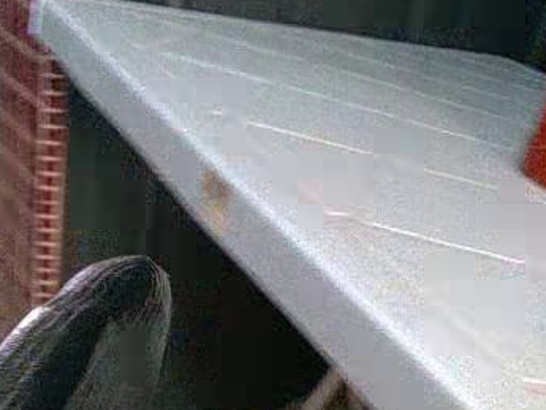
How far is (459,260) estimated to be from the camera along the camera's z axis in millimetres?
330

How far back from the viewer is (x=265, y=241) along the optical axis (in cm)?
33.3

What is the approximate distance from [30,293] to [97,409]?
801 mm

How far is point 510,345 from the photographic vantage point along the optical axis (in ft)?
0.883

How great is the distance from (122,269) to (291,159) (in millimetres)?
319

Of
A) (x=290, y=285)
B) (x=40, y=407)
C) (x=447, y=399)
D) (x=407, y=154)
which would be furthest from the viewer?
(x=407, y=154)

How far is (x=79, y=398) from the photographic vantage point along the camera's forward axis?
0.068 meters

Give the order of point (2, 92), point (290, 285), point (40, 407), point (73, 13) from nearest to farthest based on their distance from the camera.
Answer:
point (40, 407)
point (290, 285)
point (73, 13)
point (2, 92)

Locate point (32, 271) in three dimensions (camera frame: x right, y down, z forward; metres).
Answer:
(-0.290, 0.081, 0.800)

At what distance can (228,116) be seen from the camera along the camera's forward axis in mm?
449

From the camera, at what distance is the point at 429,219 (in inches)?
14.56

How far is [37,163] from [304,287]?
508 mm

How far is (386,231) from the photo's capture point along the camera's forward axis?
343 mm

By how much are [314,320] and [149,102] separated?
0.704 feet

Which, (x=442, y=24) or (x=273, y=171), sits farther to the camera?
(x=442, y=24)

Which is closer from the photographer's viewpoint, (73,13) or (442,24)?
(73,13)

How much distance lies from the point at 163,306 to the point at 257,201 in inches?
9.66

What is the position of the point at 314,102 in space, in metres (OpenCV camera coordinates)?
(0.033, -0.082, 0.521)

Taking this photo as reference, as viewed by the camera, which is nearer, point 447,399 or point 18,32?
point 447,399

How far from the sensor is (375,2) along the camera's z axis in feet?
2.793

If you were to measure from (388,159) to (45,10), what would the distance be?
35.2 cm

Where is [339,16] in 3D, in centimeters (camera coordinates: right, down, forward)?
(8.5, -23.9, 83.3)

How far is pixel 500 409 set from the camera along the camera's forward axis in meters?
0.231
